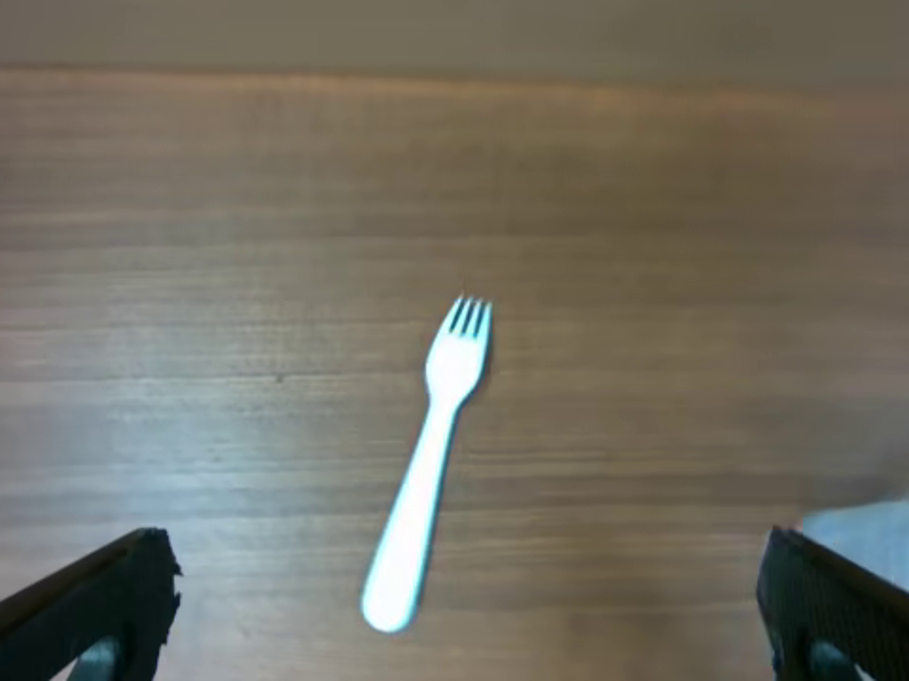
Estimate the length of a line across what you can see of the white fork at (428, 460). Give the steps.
True size ≈ 16.3 cm
Edge pixels: (381, 631), (473, 299)
Apparent size = √((473 − 381)² + (631 − 299)²) = 345 px
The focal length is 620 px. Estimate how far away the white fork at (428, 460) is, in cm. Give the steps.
Depth = focal length × true size ÷ apparent size = 620 × 16.3 ÷ 345 = 29.3 cm
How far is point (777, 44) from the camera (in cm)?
30.5
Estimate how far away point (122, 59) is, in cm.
33.8
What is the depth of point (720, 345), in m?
0.31
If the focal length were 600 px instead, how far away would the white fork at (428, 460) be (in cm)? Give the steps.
Depth = focal length × true size ÷ apparent size = 600 × 16.3 ÷ 345 = 28.3 cm
